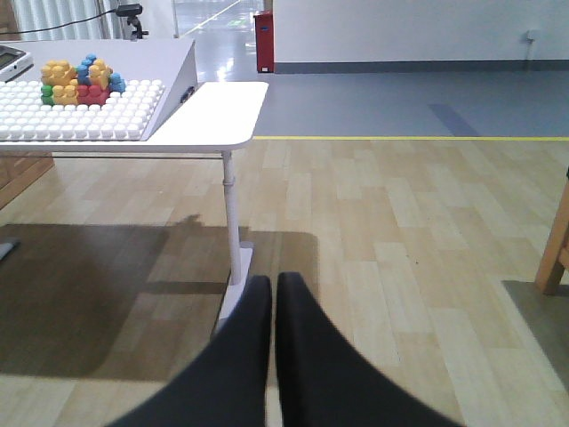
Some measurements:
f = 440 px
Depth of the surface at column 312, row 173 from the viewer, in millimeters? 2330 millimeters
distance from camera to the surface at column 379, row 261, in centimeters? 162.8 centimeters
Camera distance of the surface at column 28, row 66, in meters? 1.266 meters
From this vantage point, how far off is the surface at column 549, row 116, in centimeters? 309.6 centimeters
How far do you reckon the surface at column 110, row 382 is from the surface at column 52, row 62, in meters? 0.828 meters
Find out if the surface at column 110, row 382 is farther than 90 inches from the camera no
